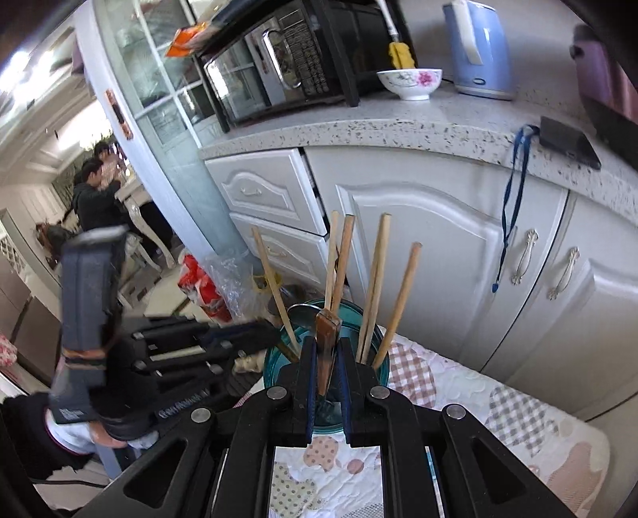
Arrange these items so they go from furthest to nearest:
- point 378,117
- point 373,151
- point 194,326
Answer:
point 373,151 > point 378,117 > point 194,326

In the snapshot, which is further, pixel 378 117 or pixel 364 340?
pixel 378 117

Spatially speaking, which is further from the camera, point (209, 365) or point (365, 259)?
point (365, 259)

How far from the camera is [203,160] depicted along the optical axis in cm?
69.0

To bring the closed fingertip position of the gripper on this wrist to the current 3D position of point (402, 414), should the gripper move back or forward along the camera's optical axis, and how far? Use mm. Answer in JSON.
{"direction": "back", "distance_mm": 64}

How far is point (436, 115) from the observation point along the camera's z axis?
0.24 metres

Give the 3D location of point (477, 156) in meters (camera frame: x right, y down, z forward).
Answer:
(0.177, -0.144, 0.212)

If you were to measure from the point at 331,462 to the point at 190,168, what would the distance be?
900 mm

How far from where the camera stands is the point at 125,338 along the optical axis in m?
0.13

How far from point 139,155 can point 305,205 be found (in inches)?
22.67

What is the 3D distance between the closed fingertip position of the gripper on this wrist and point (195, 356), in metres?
0.08

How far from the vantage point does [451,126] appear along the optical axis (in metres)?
0.21

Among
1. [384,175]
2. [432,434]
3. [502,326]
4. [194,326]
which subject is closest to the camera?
[432,434]

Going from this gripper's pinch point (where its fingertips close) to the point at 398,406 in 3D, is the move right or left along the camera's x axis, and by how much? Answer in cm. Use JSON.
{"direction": "right", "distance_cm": 2.3}

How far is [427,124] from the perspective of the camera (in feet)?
0.74

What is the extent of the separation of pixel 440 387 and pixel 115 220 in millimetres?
2102

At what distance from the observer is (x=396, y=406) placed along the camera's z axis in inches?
2.72

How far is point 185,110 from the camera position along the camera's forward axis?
1.920 feet

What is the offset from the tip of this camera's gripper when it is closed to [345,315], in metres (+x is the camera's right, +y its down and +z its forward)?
(0.021, -0.005, 0.107)

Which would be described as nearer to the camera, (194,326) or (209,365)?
(209,365)

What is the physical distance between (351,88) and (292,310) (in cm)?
39.8

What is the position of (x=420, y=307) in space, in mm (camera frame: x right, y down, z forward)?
(232, 58, 547)

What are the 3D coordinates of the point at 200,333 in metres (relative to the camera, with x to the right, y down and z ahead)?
(-0.095, 0.040, 0.174)

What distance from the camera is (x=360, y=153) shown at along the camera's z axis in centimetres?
34.2

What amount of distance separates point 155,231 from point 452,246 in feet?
6.68

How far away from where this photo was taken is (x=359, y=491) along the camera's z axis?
0.21 meters

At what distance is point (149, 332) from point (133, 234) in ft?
6.33
